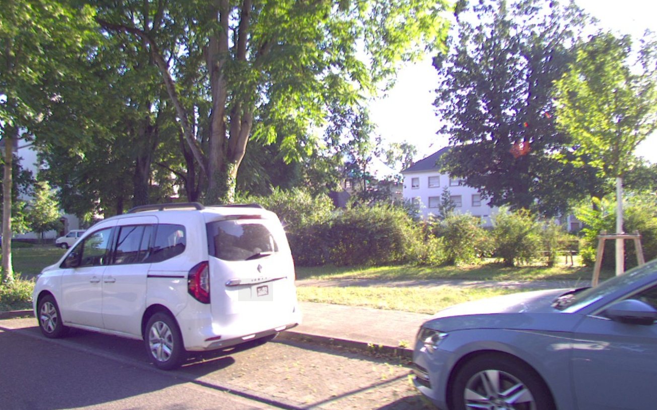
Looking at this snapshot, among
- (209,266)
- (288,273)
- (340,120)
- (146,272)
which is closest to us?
(209,266)

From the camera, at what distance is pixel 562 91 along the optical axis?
10.5m

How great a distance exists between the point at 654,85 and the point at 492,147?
44.5m

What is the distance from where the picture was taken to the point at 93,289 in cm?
617

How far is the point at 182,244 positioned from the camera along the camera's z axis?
17.7 feet

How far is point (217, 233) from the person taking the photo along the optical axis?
538 cm

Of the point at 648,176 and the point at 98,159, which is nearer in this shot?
the point at 98,159

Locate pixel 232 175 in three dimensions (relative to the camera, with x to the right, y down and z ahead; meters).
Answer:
(-3.68, -1.08, 18.84)

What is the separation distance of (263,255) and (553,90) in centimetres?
741

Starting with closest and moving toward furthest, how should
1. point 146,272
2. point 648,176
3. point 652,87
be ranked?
point 146,272
point 652,87
point 648,176

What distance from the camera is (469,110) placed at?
51.7 m

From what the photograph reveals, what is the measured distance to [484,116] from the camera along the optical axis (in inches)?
2118

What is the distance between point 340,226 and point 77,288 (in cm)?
1158

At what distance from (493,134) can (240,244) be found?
5594 cm

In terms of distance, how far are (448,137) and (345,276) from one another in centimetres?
5073

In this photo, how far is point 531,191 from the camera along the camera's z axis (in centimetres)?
5443

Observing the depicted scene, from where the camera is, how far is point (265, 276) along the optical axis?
5.68 m

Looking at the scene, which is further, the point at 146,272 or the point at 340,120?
the point at 340,120

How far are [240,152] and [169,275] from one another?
46.2 feet

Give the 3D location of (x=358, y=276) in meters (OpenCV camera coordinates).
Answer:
(0.79, 1.95, 14.08)

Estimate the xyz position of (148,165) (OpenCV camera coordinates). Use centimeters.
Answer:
(-999, -211, 2701)

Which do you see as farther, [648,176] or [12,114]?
[648,176]

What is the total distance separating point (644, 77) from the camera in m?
9.50
